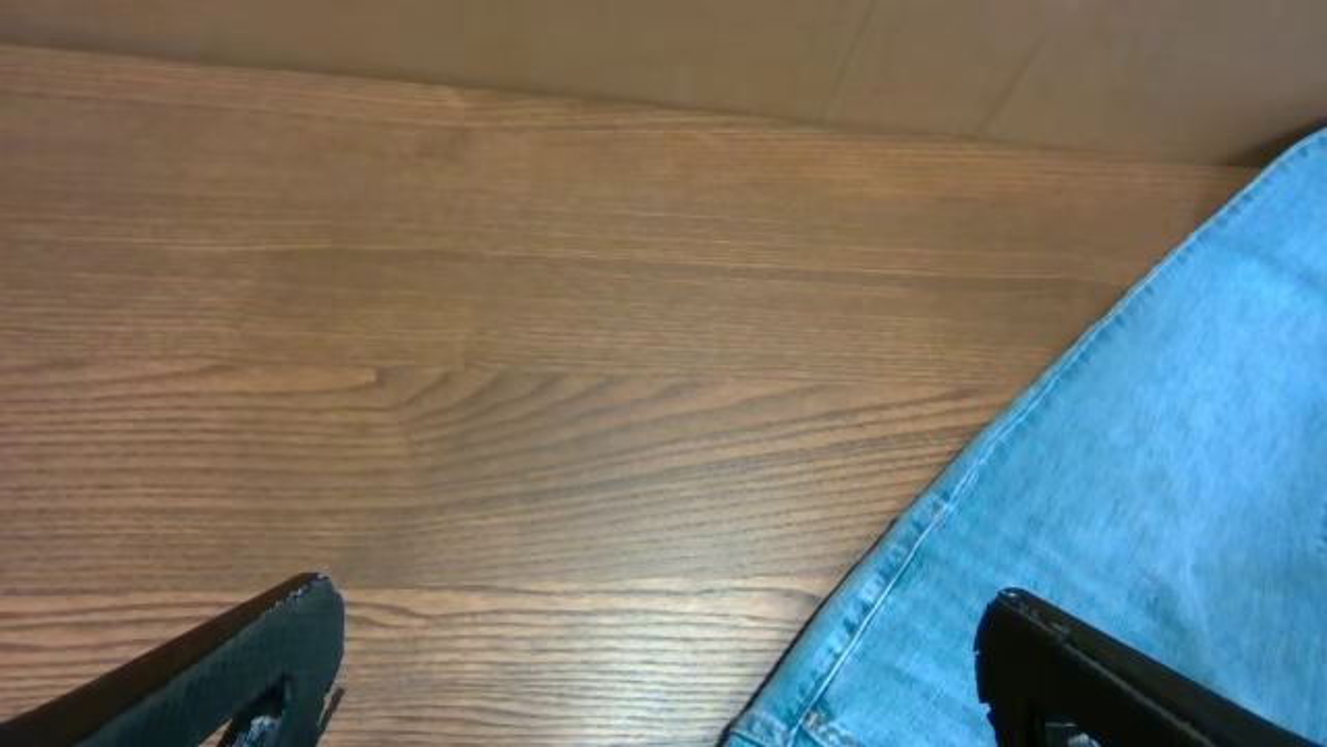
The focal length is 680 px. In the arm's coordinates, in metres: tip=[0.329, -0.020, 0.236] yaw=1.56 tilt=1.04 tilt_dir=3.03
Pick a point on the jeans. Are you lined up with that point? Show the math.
Jeans: pixel (1131, 499)
Where the gripper would land if it went straight down: (568, 743)
Error right in the image ≈ 0.333 m
Error up in the image ≈ 0.138 m
Image right, in the arm's axes = (cos(yaw), sin(yaw)) = (cos(1.56), sin(1.56)) = (0.011, 1.000)
Image up, in the arm's axes = (-sin(yaw), cos(yaw)) = (-1.000, 0.011)
Move = error right × image right + error up × image up = 0.333 × (0.011, 1.000) + 0.138 × (-1.000, 0.011) = (-0.134, 0.335) m
Target = tip + move = (0.329, -0.020) + (-0.134, 0.335) = (0.195, 0.315) m
Length of the move = √((-0.134)² + 0.335²) = 0.361 m
Lined up (within 0.02 m)? 0.361 ≥ 0.02, so no
